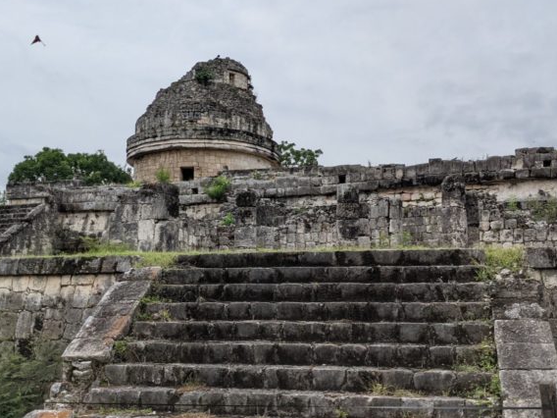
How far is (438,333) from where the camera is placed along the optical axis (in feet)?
18.6

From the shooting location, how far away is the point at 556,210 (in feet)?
42.1

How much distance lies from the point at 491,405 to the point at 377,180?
1182 centimetres

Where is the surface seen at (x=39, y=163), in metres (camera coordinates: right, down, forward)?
(-18.22, -3.48, 45.36)

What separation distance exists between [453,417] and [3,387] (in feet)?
17.7

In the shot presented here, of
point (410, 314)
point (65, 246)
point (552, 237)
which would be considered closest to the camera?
point (410, 314)

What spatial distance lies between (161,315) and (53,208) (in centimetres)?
1378

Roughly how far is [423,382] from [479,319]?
1.04 m

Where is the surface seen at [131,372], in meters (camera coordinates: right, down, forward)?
(-1.48, 1.66, 5.93)

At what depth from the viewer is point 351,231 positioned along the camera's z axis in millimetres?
11924

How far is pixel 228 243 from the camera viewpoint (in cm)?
1305

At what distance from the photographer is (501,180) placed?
587 inches

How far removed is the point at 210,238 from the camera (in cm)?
1331

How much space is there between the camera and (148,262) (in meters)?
7.73

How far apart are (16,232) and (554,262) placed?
14992mm

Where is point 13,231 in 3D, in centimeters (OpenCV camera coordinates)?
(-756, 63, 1696)

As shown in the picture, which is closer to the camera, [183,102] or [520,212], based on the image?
[520,212]

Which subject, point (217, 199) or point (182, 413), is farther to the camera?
point (217, 199)

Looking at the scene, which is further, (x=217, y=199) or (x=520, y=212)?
(x=217, y=199)

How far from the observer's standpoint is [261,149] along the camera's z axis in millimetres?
23543

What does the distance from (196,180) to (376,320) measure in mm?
14042

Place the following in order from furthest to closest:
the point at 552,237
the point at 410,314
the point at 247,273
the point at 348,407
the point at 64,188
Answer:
the point at 64,188, the point at 552,237, the point at 247,273, the point at 410,314, the point at 348,407

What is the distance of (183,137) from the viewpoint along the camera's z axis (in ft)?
73.4
